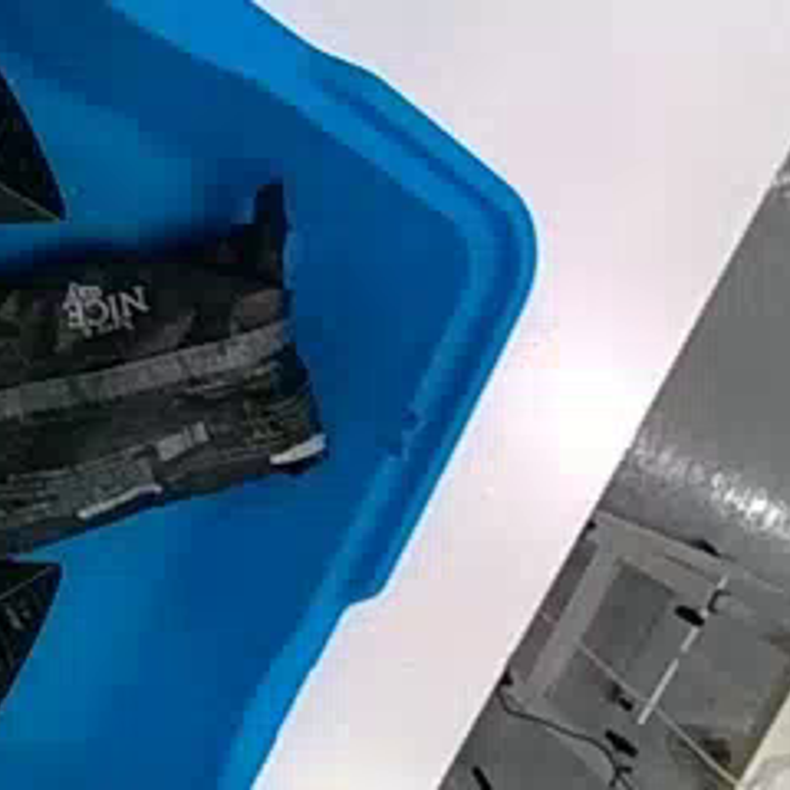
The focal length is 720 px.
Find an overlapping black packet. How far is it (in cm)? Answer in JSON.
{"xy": [80, 390], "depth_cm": 18.5}
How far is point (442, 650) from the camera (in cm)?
34.4
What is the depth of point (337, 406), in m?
0.218
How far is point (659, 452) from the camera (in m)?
1.682
